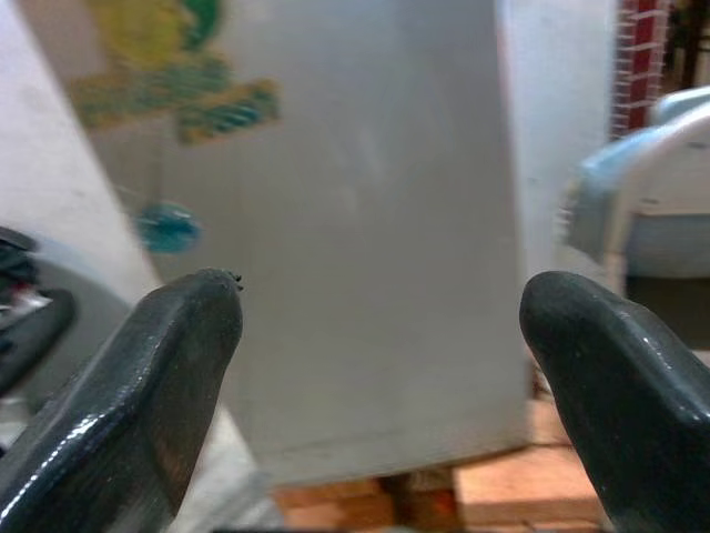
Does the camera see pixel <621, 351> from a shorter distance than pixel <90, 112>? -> yep
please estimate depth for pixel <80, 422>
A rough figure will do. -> From the look of it, pixel <80, 422> is 0.05 m from the camera.
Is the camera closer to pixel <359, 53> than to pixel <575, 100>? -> yep
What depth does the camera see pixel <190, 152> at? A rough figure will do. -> The z-distance from the camera to pixel <190, 152> is 0.43 m.
